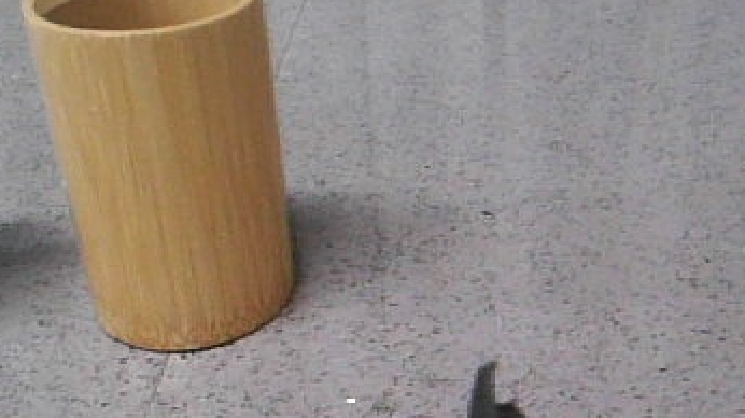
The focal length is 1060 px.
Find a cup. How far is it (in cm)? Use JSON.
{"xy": [151, 46], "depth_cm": 34.4}
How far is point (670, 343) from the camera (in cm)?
40.3
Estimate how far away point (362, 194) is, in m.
0.507
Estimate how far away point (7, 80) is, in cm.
63.2
